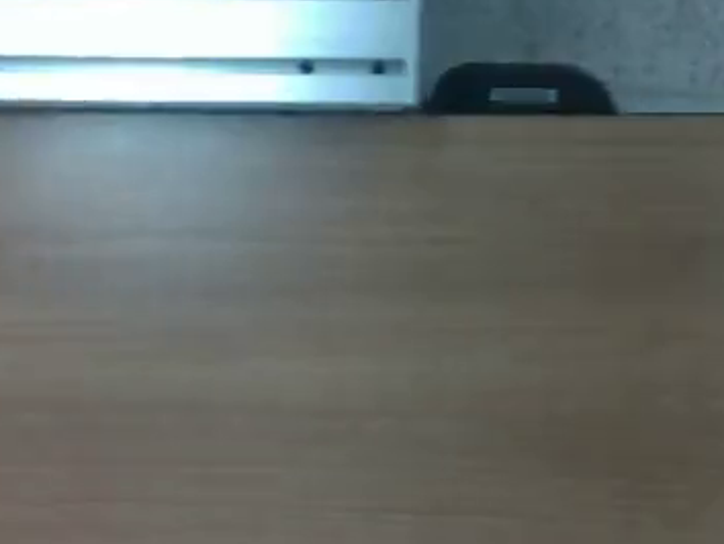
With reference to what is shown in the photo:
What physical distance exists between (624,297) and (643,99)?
2.501 feet

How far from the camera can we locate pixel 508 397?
573 mm

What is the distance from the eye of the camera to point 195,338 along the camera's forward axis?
1.871 ft

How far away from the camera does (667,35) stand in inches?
50.52

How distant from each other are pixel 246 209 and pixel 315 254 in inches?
1.48

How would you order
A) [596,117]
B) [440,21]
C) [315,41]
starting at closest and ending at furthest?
[315,41]
[596,117]
[440,21]

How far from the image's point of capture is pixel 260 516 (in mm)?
578

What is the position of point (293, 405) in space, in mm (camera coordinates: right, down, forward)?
(-32, 62, 573)

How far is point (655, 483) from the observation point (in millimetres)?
577

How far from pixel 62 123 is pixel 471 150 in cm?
18.5

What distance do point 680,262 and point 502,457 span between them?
119 millimetres

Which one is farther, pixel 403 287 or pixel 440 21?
pixel 440 21

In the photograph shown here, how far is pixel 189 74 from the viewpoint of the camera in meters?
0.503

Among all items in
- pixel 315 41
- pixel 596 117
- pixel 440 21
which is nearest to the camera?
pixel 315 41

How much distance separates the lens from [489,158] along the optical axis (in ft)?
1.845

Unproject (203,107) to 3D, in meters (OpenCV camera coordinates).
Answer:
(-0.066, -0.069, 0.519)

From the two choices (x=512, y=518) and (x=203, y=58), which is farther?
(x=512, y=518)

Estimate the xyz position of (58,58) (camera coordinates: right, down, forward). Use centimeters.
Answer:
(-12.3, -8.6, 49.9)

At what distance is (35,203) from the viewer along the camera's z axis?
22.22 inches

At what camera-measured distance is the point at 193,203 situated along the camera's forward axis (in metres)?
0.564

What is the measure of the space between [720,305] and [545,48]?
0.752 m

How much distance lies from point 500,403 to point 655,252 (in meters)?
0.097

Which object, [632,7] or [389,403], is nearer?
[389,403]
